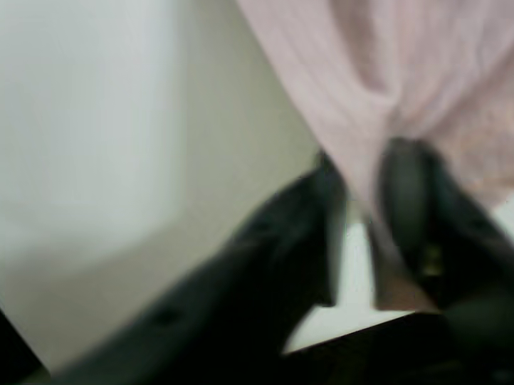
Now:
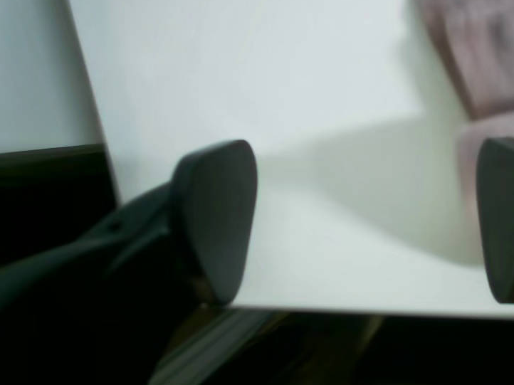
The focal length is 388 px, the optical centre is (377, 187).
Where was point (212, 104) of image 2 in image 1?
[65, 191]
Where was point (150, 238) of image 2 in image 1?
on the gripper
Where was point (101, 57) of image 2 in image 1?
out of view
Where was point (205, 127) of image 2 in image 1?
[70, 217]
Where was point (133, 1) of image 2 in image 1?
out of view
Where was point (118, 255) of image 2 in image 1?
on the gripper
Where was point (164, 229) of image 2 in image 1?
on the gripper
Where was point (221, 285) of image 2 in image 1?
on the gripper
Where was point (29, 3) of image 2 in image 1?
out of view
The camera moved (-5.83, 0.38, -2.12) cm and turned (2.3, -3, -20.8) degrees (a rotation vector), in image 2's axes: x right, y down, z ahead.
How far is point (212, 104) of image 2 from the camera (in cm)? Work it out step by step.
Match in image 1: (65, 191)
Lens distortion: small
Corrected for the turn = (65, 191) rotated by (-2.3, 3, 20.8) degrees = (113, 103)
Shift in x = 113 - 212 = -99 px
Pixels from centre = 113 - 377 = -264 px
Depth = (focal length * move right - pixels from centre * move ahead) / shift = (388 * (-5.83) - (-264) * (-2.12)) / (-99) = (-2262.04 - 559.68) / (-99) = -2821.72 / (-99) = 28.5 cm
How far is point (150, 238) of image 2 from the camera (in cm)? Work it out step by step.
Match in image 1: it moves with the camera, so can't triangulate
Depth ~ 7.2 cm
